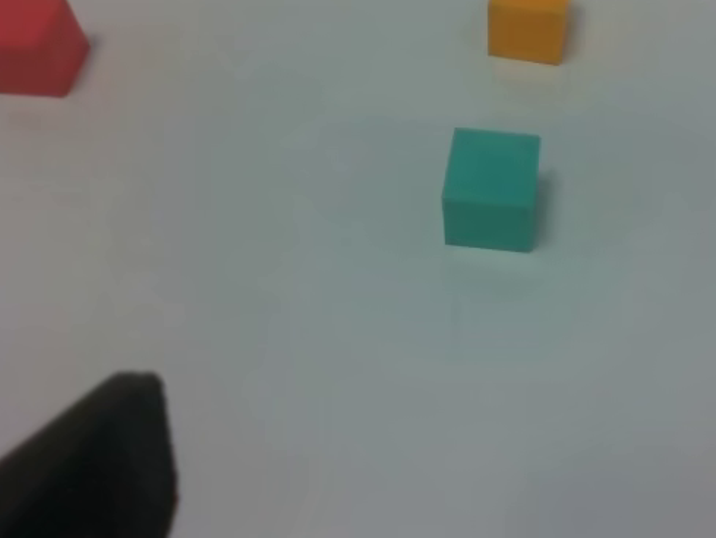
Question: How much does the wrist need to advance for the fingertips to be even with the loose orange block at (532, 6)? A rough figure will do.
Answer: 36 centimetres

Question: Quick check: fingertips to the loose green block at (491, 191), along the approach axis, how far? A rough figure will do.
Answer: 26 centimetres

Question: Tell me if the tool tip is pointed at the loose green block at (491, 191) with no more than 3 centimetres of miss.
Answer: no

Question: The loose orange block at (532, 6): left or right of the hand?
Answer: right

